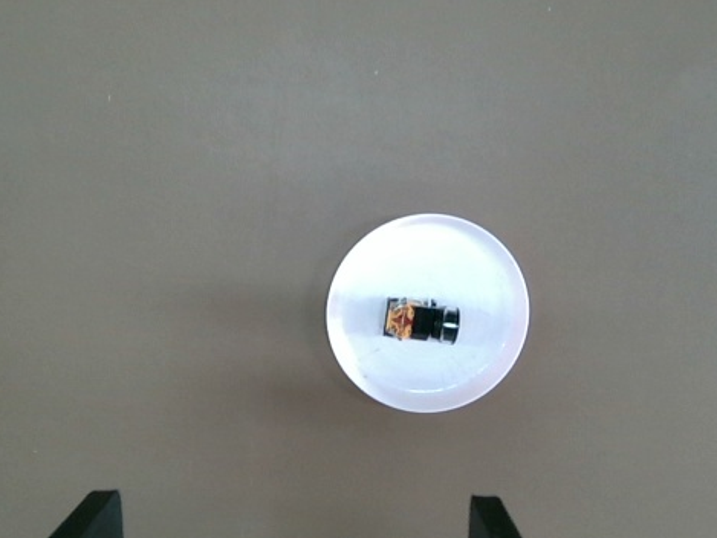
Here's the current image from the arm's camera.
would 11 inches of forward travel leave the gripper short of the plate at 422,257 Yes
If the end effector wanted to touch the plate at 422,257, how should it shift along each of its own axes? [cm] Right 9.0 centimetres, up 4.9 centimetres, forward 38.8 centimetres
